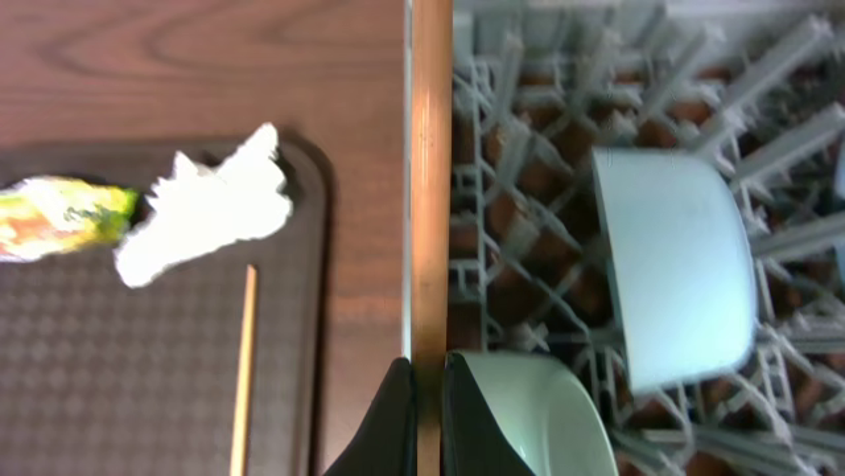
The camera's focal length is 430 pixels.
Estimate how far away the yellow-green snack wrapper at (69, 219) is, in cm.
32.2
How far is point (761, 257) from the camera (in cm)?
26.2
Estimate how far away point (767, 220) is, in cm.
27.4
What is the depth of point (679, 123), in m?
0.298
